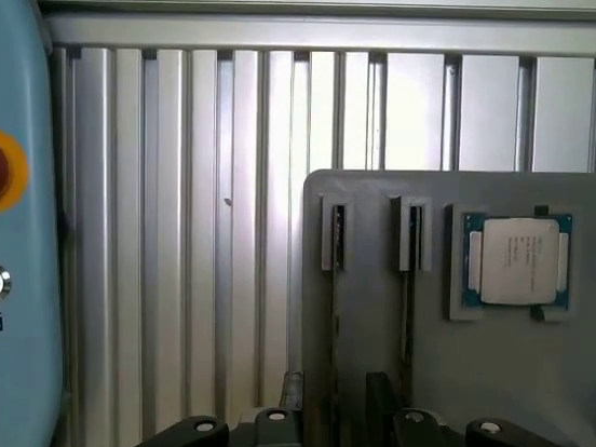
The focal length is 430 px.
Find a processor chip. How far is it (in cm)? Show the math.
Location: (520, 249)
Edges: (518, 305), (521, 218)
Apparent size = √((521 - 518)² + (305 - 218)²) = 87 px
Real size ≈ 4.2 cm
Distance from the camera = focal length · real size / apparent size = 430 · 4.2 / 87 = 20.8 cm
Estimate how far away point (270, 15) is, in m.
0.226
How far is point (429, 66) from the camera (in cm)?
22.2
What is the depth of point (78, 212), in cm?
22.8
